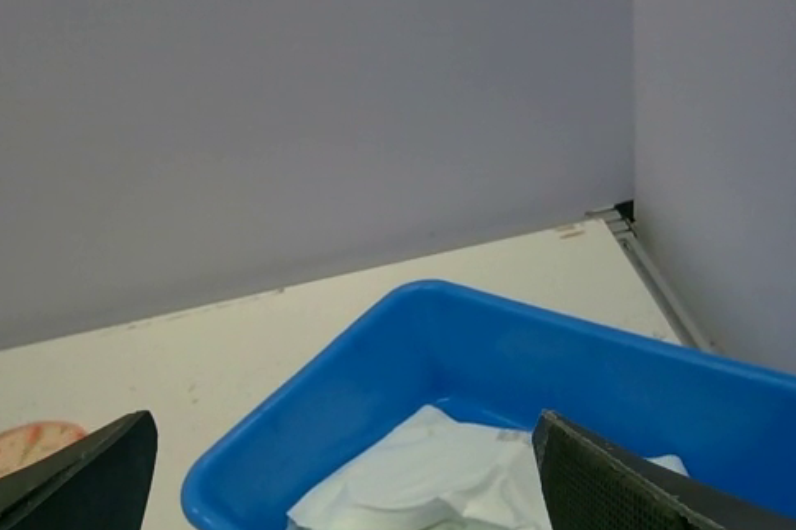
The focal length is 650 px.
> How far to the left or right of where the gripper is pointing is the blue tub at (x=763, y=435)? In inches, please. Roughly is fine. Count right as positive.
11
